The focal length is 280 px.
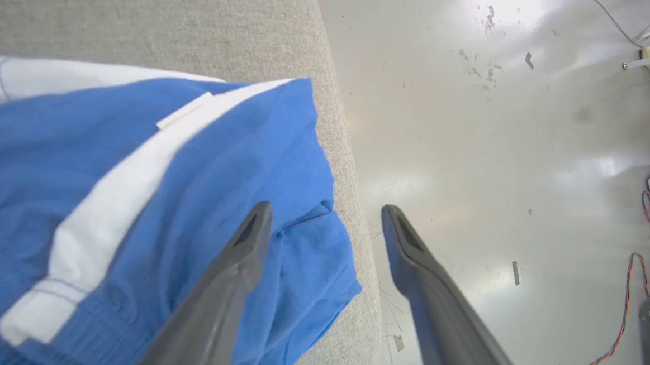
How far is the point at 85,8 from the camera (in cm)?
11.9

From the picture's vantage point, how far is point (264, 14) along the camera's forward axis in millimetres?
178

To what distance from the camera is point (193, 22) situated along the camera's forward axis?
0.479ft

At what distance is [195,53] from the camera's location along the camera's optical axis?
0.146 m

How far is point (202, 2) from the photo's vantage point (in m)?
0.150

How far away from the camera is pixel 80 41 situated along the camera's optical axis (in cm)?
11.7

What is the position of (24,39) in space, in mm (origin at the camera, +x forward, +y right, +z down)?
(107, -128, -61)

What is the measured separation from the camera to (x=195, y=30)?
5.77 inches

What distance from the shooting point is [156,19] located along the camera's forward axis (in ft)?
0.441

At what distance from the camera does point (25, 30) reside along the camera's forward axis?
4.23 inches
